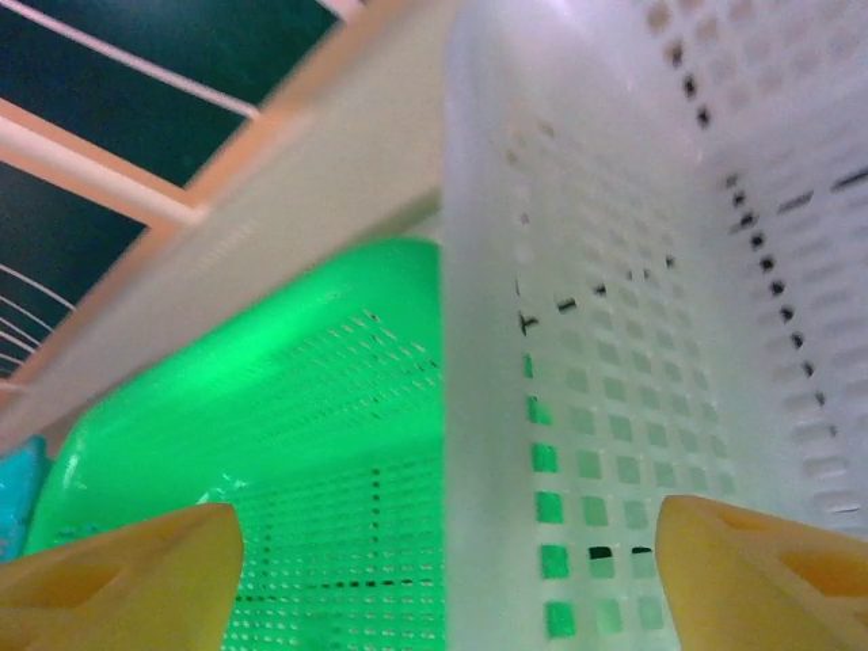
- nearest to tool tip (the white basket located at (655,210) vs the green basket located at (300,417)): the white basket
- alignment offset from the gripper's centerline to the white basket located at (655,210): 7.2 centimetres right, 2.9 centimetres up
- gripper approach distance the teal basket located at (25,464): 21.6 centimetres
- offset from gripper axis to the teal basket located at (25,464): 28.3 centimetres left, 17.2 centimetres down
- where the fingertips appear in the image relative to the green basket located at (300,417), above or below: below
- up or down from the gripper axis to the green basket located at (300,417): down
